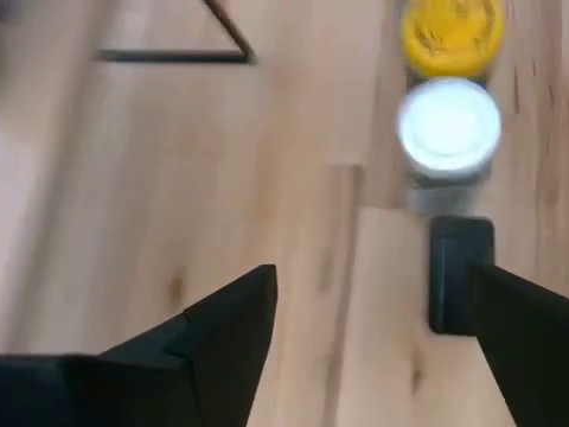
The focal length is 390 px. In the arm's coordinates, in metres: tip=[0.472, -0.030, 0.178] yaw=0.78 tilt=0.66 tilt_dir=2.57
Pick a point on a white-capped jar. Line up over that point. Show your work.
White-capped jar: pixel (448, 116)
Where the gripper would land: (392, 313)
Gap right in the image ≈ 0.033 m
Gap up in the image ≈ 0.084 m
Image right, in the arm's axes = (cos(yaw), sin(yaw)) = (cos(0.78), sin(0.78)) = (0.711, 0.703)
Image up, in the arm's axes = (-sin(yaw), cos(yaw)) = (-0.703, 0.711)
Move = gap right · image right + gap up · image up = 0.033 · (0.711, 0.703) + 0.084 · (-0.703, 0.711) = (-0.036, 0.083) m
Target = tip + move = (0.472, -0.030) + (-0.036, 0.083) = (0.436, 0.053) m
Distance to move = √((-0.036)² + 0.083²) = 0.090 m
Lined up before the move (within 0.02 m)? 0.090 ≥ 0.02, so no
